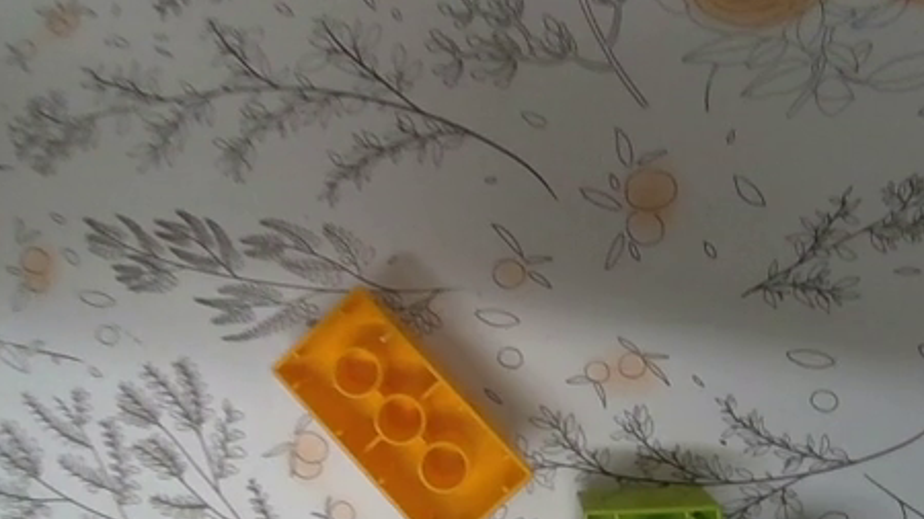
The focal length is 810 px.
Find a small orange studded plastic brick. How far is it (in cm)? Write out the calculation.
Pixel: (403, 421)
Opposite edges: (314, 325), (489, 515)
Apparent size = √((489 − 314)² + (515 − 325)²) = 258 px
Actual size ≈ 6.4 cm
Depth = focal length × actual size ÷ apparent size = 810 × 6.4 ÷ 258 = 20.1 cm
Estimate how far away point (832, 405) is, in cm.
20.2
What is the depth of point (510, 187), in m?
0.216
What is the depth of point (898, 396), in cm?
20.0
